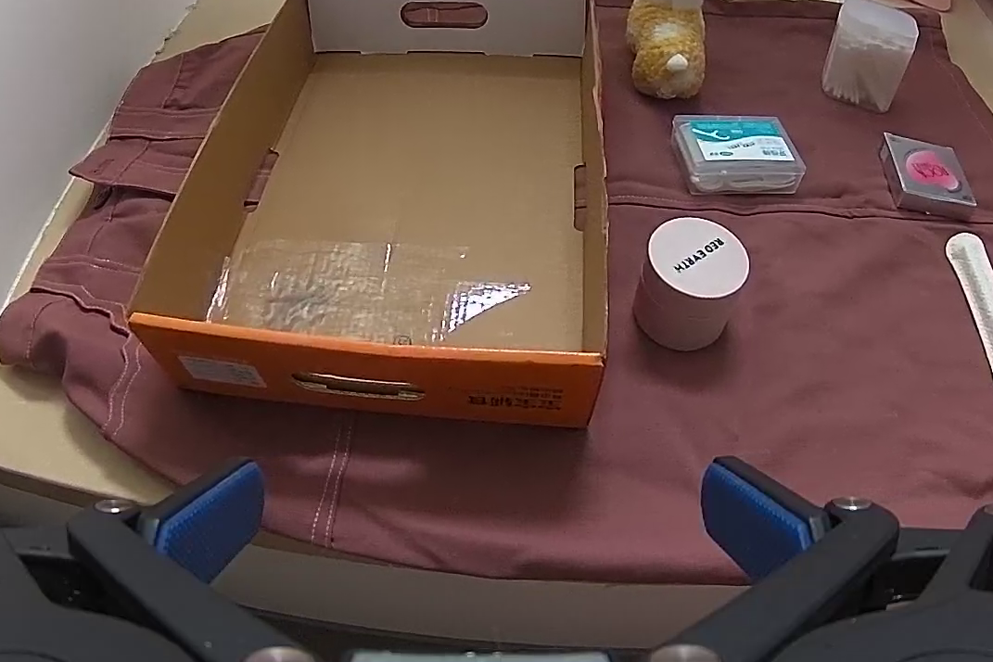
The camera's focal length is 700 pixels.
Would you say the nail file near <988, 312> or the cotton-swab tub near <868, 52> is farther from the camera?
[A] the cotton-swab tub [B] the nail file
A
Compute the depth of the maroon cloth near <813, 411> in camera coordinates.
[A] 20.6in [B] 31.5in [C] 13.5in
C
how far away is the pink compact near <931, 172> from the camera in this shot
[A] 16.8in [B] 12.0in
A
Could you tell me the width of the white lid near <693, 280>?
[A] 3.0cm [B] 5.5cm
B
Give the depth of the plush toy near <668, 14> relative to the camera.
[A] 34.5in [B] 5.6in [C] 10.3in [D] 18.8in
D
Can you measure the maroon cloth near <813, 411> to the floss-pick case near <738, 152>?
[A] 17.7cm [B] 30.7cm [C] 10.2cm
A
